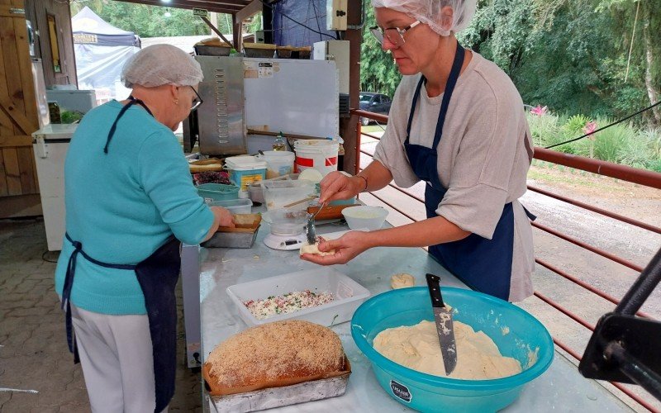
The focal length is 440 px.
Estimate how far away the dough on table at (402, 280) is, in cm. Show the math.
Edge pixels: (390, 282), (415, 279)
Real span ≈ 9.6 cm
Span in pixels = √((415 − 390)² + (282 − 279)²) = 25 px
Distance = focal length × real span ÷ span in pixels = 440 × 9.6 ÷ 25 = 169.0 cm
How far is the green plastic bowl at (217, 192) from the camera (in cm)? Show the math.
Edge pixels: (197, 192), (238, 192)
Real span ≈ 24.5 cm
Span in pixels = 238 − 197 = 41 px
Distance = focal length × real span ÷ span in pixels = 440 × 24.5 ÷ 41 = 262.9 cm
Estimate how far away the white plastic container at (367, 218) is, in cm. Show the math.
Edge pixels: (341, 212), (388, 214)
Real span ≈ 23.7 cm
Span in pixels = √((388 − 341)² + (214 − 212)²) = 47 px
Distance = focal length × real span ÷ span in pixels = 440 × 23.7 ÷ 47 = 221.9 cm
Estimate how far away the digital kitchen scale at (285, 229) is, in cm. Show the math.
Edge pixels: (262, 218), (308, 218)
Real span ≈ 22.1 cm
Span in pixels = 308 − 262 = 46 px
Distance = focal length × real span ÷ span in pixels = 440 × 22.1 ÷ 46 = 211.4 cm
